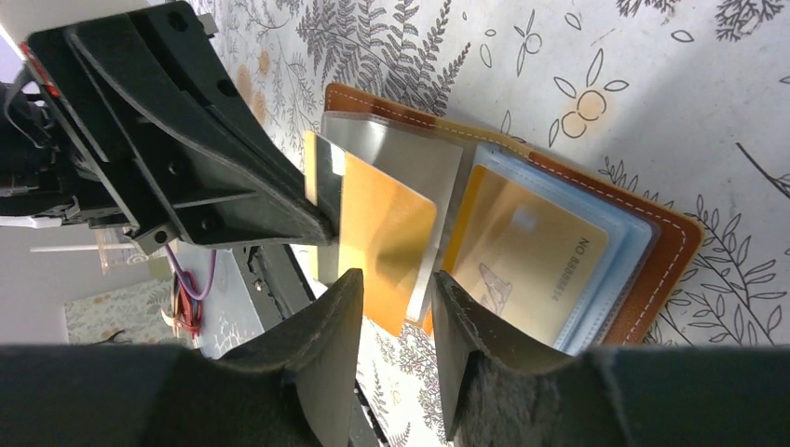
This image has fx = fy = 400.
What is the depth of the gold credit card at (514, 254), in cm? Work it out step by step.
Physical size ≈ 5.3 cm
Endpoints: (456, 224), (582, 291)
Size in the image = √((582 - 456)² + (291 - 224)²) = 143 px
Distance from the camera = focal length · physical size / size in the image = 400 · 5.3 / 143 = 14.8 cm
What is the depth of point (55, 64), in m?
0.150
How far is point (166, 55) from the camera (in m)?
0.167
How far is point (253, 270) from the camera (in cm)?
41.1
